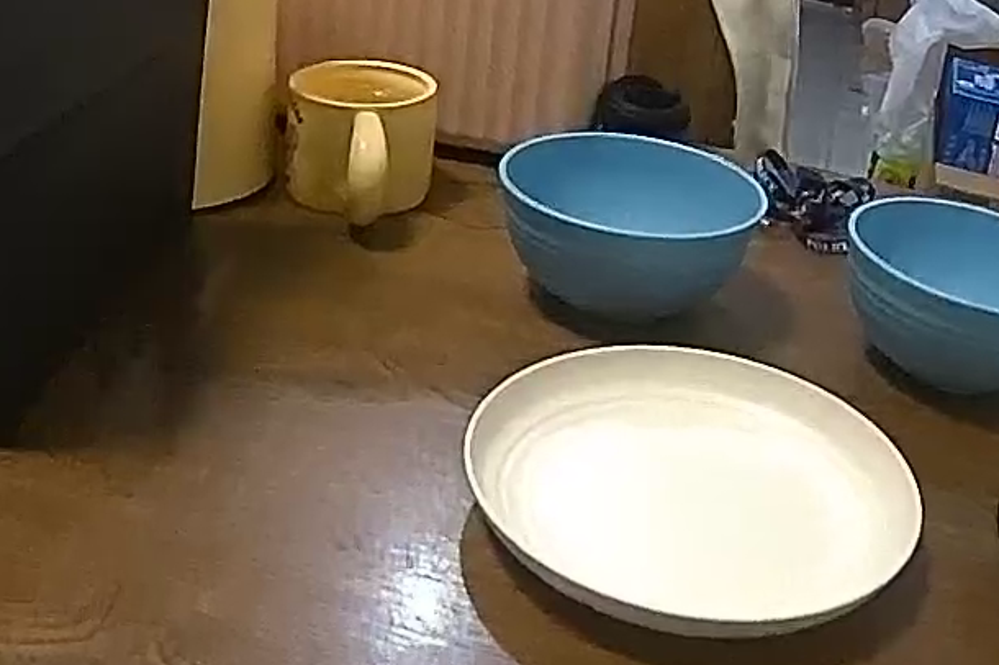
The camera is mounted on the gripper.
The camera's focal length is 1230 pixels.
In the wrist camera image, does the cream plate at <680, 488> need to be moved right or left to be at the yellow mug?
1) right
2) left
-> 2
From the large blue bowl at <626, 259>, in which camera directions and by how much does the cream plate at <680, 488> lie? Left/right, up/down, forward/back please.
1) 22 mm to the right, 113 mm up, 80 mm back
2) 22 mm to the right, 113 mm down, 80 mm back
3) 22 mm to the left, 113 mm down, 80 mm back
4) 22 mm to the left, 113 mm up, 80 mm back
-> 2
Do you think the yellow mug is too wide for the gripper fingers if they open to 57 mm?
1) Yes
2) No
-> 1
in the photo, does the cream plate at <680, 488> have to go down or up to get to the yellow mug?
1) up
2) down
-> 1
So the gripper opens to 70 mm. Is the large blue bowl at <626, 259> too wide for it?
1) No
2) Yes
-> 2
